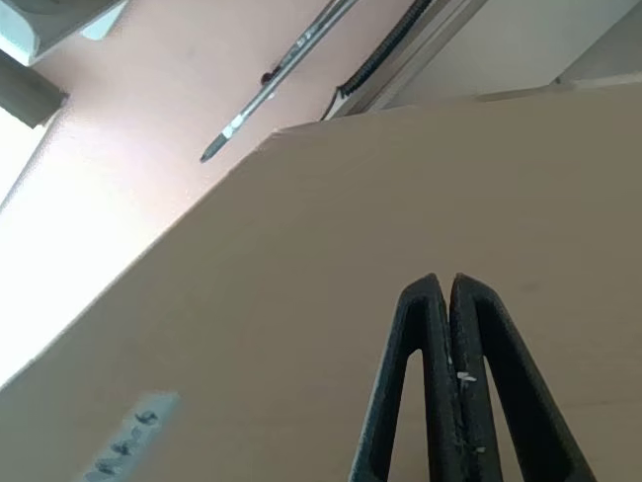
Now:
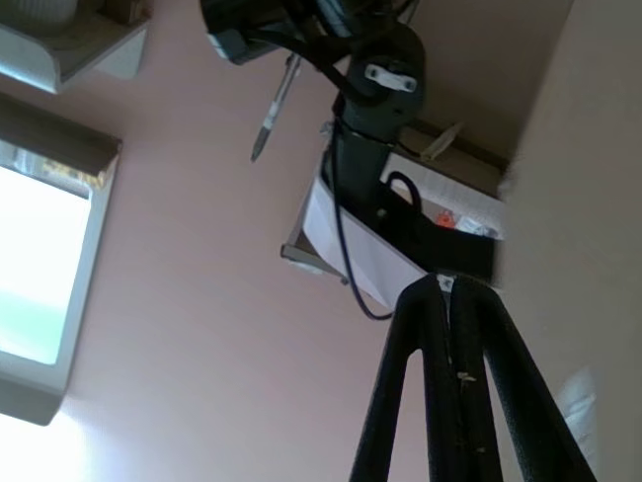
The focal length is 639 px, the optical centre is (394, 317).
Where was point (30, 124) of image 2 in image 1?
out of view
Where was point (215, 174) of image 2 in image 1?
[159, 158]
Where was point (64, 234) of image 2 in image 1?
out of view
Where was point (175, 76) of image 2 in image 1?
[145, 54]
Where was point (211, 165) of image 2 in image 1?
[157, 148]
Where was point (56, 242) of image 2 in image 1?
out of view
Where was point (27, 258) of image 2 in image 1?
out of view
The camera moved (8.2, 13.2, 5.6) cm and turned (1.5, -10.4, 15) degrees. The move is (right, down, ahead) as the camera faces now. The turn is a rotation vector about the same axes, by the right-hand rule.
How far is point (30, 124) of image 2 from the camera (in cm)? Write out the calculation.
Same point in image 1: out of view, so can't triangulate
Estimated depth ≈ 147.3 cm
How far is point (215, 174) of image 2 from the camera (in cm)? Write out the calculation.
Same point in image 1: (159, 158)
Lens distortion: small
With the camera's turn undone = (159, 158) rotated by (-1.5, 10.4, -15) degrees = (255, 231)
Parallax in y = 231 - 174 = 57 px
Pixels from centre = 231 - 317 = -86 px
Depth = (focal length * move down - pixels from centre * move ahead) / parallax = (639 * 13.2 - (-86) * 5.6) / 57 = (8434.8 - (-481.6)) / 57 = 8916.4 / 57 = 156.4 cm
